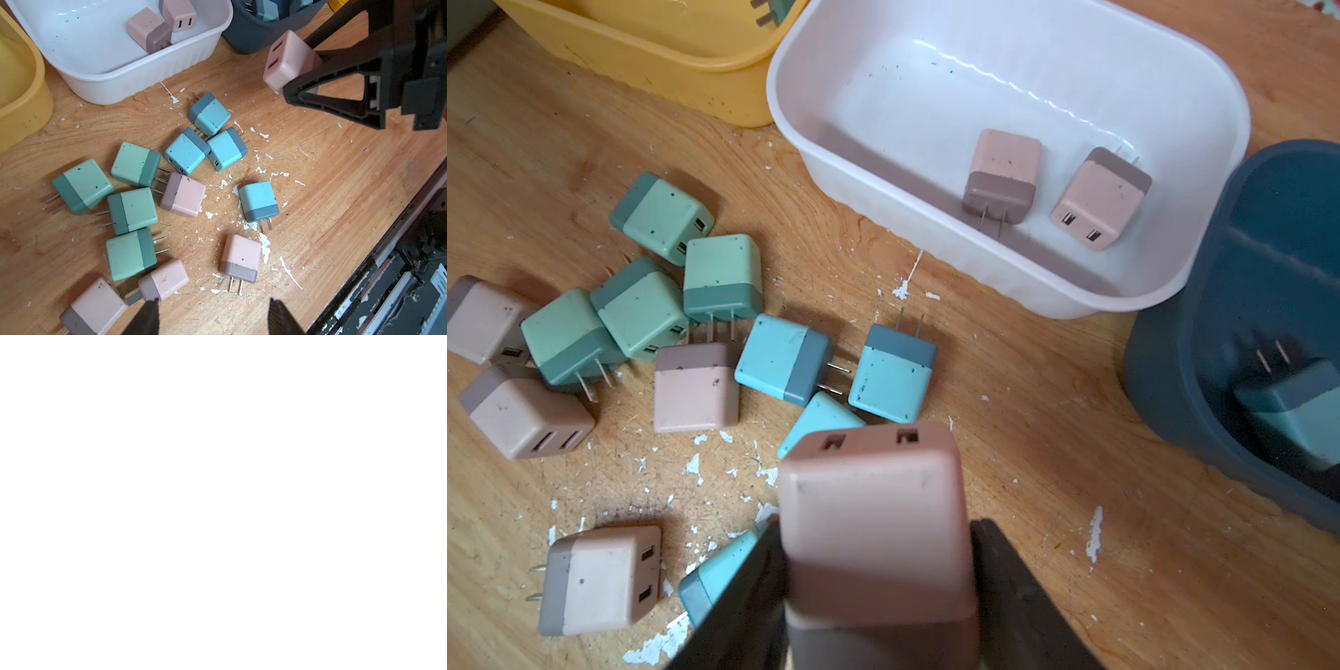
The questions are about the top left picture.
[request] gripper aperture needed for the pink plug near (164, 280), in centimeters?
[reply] ~2.7 cm
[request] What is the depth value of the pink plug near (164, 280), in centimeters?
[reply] ~21.2 cm
